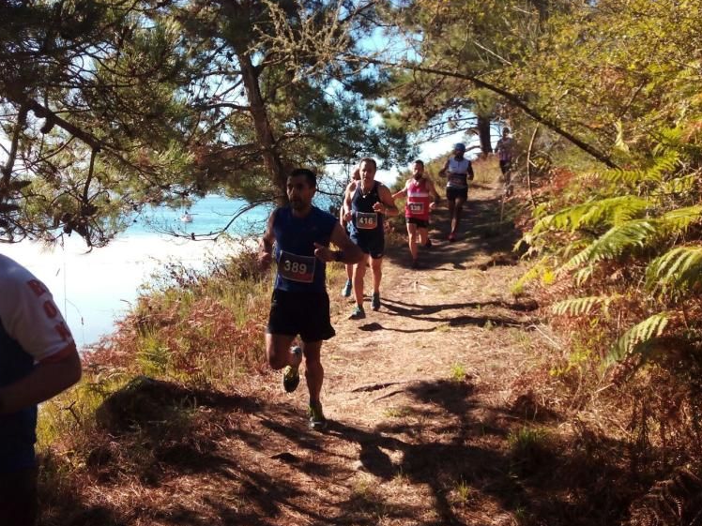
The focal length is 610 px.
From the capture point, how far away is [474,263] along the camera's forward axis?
10.4 m

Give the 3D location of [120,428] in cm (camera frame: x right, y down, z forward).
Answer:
(-177, 127, 458)

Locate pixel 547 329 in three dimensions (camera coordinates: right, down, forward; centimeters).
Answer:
(182, 62, 576)

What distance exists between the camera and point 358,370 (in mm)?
6227

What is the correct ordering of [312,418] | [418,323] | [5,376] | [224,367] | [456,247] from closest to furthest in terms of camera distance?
[5,376] < [312,418] < [224,367] < [418,323] < [456,247]

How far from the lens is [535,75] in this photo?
5444 mm

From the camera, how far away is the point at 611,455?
356cm

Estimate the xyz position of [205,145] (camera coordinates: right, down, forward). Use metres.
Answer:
(-2.17, -1.74, 8.82)

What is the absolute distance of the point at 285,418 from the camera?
5.13 metres

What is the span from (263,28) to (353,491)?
6.83 meters

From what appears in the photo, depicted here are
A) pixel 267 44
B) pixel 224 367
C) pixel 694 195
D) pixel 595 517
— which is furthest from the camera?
pixel 267 44

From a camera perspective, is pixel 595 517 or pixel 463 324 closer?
pixel 595 517

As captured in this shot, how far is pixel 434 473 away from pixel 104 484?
2178 millimetres

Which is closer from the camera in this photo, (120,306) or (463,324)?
(463,324)

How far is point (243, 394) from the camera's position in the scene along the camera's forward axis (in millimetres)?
5545

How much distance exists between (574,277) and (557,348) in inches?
42.3

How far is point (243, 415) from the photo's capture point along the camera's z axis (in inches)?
201

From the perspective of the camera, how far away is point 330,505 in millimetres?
3849

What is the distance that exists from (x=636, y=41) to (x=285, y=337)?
3.43m

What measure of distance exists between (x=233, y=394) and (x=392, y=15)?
486cm

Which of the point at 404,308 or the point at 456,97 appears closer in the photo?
the point at 404,308

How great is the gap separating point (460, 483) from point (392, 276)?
252 inches

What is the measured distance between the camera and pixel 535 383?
4719mm
